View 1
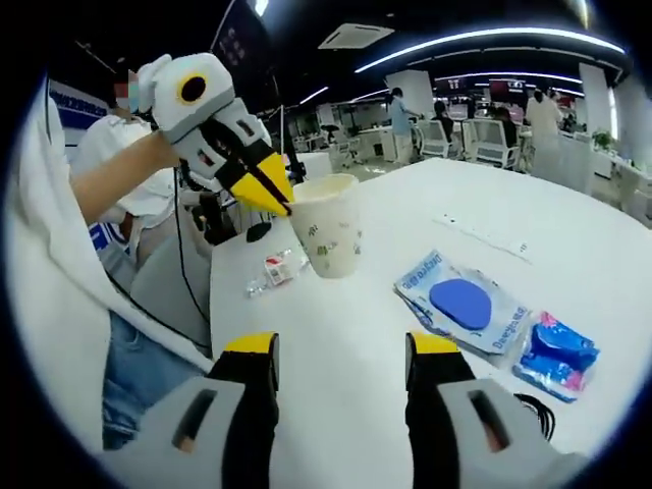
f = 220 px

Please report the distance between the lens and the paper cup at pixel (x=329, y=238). 168mm
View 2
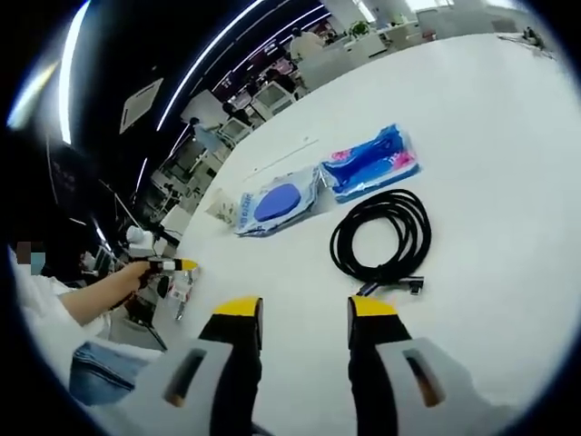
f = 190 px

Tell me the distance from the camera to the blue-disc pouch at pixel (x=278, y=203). 348mm
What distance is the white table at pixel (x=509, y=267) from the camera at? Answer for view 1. 297mm
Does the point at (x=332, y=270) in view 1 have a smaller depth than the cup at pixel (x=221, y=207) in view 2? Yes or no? yes
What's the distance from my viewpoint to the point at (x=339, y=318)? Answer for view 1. 321mm
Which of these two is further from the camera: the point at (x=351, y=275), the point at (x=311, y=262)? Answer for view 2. the point at (x=311, y=262)
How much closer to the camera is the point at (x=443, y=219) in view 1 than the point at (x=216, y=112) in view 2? 4084mm
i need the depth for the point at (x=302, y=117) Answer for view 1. 4996mm
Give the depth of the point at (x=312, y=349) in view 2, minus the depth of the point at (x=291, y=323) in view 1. -171mm
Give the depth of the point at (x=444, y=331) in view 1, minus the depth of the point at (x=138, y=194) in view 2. -3721mm
